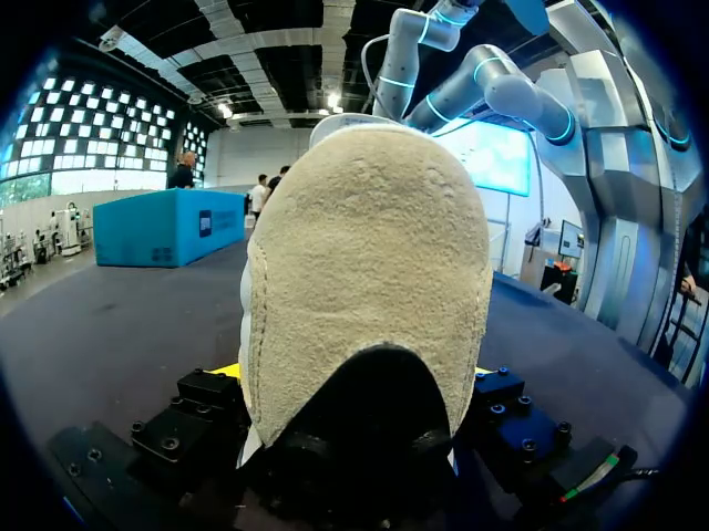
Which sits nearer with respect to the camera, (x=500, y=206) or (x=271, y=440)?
(x=271, y=440)

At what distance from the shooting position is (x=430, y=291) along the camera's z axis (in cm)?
5.5

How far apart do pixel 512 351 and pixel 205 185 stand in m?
7.392

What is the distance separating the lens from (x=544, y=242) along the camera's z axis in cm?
216.5

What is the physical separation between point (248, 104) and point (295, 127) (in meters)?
1.568

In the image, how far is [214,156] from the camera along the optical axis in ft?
17.608

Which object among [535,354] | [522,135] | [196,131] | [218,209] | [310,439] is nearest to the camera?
[310,439]

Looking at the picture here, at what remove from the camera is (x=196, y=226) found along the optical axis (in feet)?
1.240

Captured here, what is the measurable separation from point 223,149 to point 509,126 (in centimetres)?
683.4

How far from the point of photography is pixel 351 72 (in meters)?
4.192

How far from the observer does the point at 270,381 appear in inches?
2.09

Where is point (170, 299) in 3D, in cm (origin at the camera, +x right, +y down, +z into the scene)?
(-21.5, 3.3, 21.4)

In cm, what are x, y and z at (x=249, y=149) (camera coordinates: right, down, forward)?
(-290.7, -343.1, 554.6)

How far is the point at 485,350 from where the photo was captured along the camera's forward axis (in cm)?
16.8

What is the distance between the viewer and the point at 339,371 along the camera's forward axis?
0.162ft

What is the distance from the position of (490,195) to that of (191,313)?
361.1cm

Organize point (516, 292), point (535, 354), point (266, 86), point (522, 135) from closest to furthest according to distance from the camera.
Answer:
point (535, 354) < point (516, 292) < point (522, 135) < point (266, 86)

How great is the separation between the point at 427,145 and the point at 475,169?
2095 millimetres

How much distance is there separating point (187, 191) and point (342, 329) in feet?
1.417

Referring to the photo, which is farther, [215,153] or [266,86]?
[215,153]

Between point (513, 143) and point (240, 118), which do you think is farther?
point (240, 118)

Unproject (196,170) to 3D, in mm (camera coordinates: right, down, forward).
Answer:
(-4505, -2895, 5228)

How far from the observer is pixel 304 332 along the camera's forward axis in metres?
0.054
